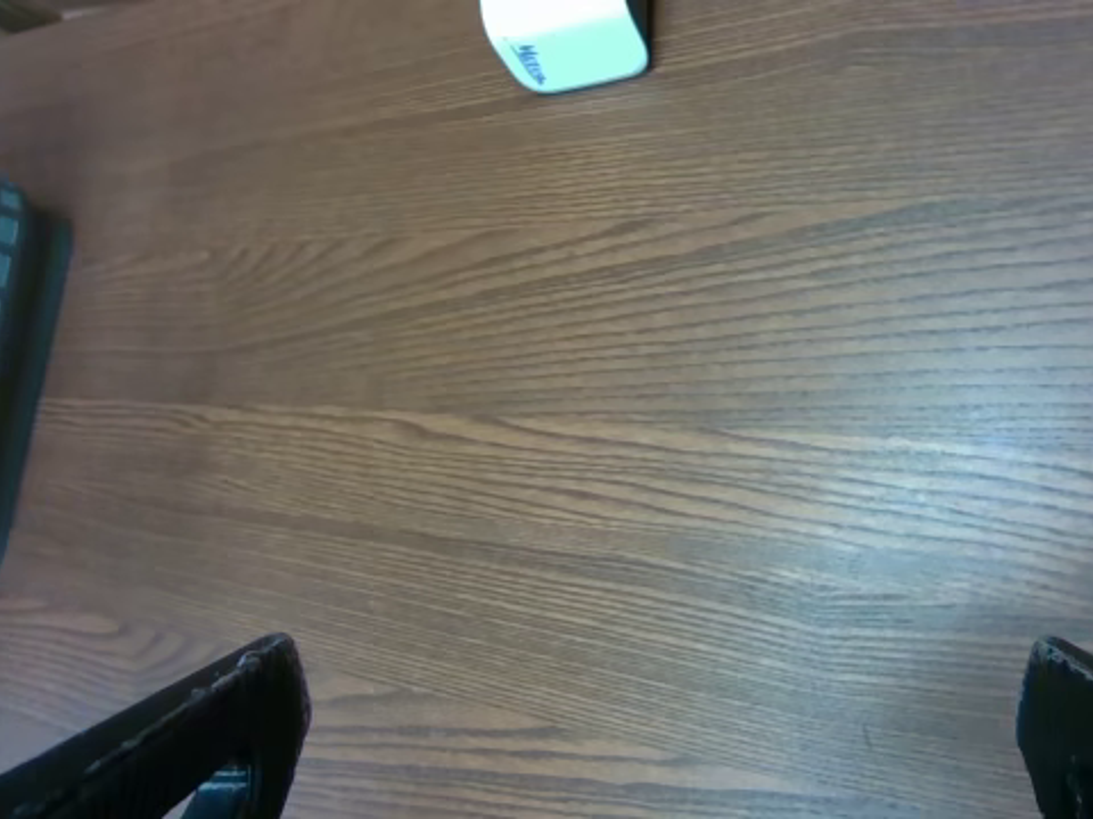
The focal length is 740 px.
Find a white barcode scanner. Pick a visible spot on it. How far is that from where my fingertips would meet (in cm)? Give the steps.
Where the fingertips would meet: at (656, 676), depth: about 9.5 cm
White barcode scanner: at (570, 44), depth: about 42.5 cm
Forward = object depth - fingertip depth = 42.5 - 9.5 = 33.0 cm
Right of the fingertips: about -5.0 cm
Down from the fingertips: about -24.4 cm
Distance = sqrt(forward^2 + right^2 + down^2) = sqrt(33.0^2 + (-5.0)^2 + (-24.4)^2) = 41.3 cm
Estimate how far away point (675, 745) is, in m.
0.365
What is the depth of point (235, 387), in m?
0.532
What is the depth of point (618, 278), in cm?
42.8
